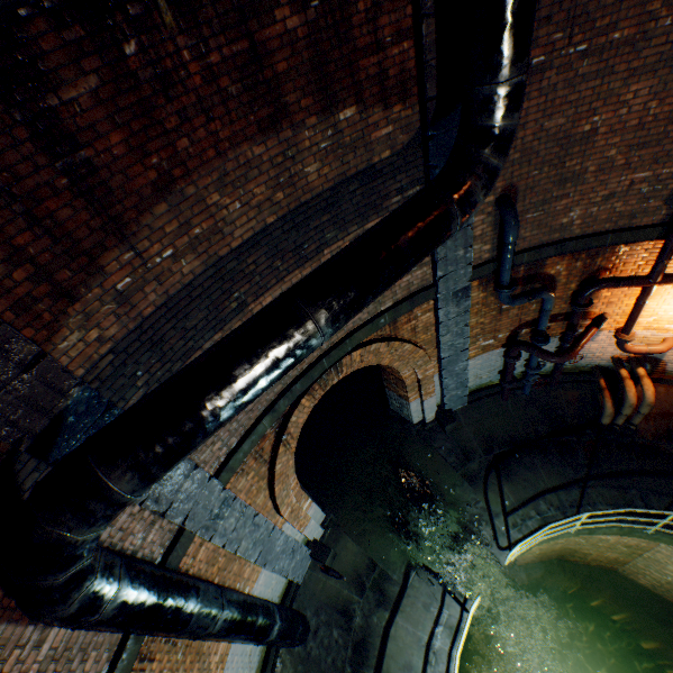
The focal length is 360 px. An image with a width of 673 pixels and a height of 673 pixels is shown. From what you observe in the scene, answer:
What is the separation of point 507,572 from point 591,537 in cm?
428

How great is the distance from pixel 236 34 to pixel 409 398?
7.47 m

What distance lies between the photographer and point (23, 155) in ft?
8.56

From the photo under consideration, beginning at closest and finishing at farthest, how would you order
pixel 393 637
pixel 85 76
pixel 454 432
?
pixel 85 76 → pixel 393 637 → pixel 454 432

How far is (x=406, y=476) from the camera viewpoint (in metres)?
9.43

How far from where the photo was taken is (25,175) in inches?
104

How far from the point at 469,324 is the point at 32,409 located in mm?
7195

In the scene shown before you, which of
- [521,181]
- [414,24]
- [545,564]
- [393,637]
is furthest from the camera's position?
[545,564]

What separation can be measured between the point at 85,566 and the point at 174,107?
3954mm

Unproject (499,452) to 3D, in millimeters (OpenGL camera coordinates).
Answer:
(4105, -2933, -9075)

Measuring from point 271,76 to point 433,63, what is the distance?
185cm

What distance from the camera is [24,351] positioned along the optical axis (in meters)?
2.73

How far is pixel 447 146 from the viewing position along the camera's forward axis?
4.76 m

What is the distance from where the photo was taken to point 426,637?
23.2ft

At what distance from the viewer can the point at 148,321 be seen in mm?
3715

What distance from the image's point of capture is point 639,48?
178 inches

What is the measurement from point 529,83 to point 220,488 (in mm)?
6739

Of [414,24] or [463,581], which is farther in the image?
[463,581]

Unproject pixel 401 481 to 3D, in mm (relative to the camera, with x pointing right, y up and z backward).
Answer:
(1700, -3812, -9382)

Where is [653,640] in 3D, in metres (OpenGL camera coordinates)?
(10.97, -10.57, -12.40)

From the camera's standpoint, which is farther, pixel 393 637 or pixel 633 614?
pixel 633 614

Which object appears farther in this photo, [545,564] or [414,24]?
[545,564]

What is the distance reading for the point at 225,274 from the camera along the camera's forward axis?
13.9 ft
